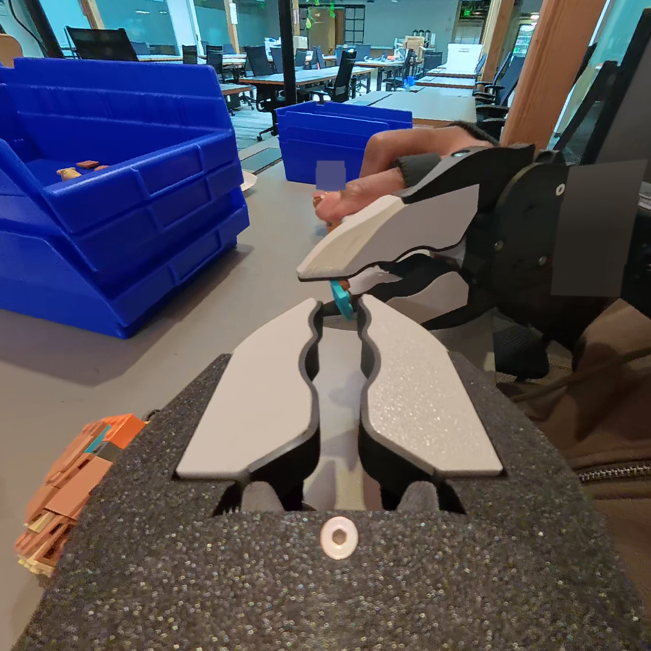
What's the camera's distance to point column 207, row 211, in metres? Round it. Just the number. 0.33
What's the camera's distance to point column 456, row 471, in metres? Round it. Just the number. 0.06
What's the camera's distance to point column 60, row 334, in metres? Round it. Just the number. 0.29
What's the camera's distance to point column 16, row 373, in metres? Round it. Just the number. 0.26
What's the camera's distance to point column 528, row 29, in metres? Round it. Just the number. 4.33
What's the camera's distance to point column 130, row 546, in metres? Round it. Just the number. 0.05
